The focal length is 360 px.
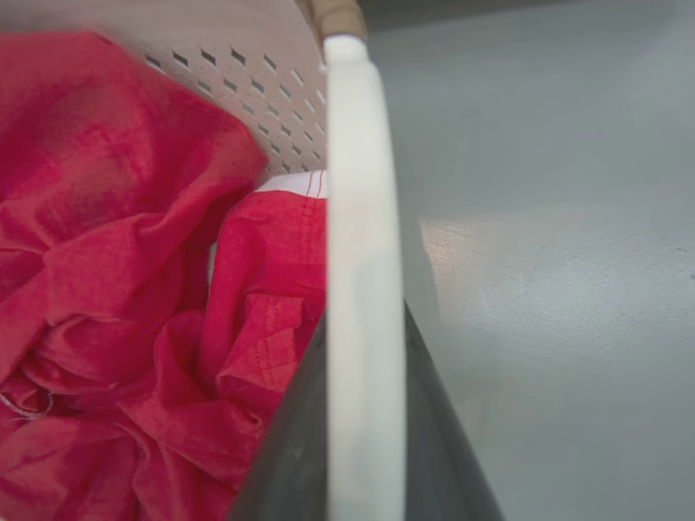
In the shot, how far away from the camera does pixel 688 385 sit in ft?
0.474

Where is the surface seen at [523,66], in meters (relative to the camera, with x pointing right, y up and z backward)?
(0.095, 0.105, -0.190)

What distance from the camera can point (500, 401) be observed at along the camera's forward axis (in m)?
0.170

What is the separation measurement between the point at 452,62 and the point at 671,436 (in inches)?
8.73

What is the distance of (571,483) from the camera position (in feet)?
0.504

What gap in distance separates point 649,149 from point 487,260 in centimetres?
9.7

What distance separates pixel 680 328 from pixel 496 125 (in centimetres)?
13.7

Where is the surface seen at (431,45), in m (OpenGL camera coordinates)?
(0.048, 0.122, -0.205)

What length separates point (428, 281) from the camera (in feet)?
0.617

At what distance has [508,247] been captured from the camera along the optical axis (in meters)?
0.180

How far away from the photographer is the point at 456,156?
194 millimetres

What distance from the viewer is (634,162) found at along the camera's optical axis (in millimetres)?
168

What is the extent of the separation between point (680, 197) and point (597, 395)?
106 millimetres

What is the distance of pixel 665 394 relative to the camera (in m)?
0.147

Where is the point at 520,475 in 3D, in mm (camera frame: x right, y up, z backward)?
(86, -108, -161)

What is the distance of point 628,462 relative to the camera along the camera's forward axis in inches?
5.79

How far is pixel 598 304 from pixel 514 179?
7.7cm

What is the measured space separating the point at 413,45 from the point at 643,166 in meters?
0.140
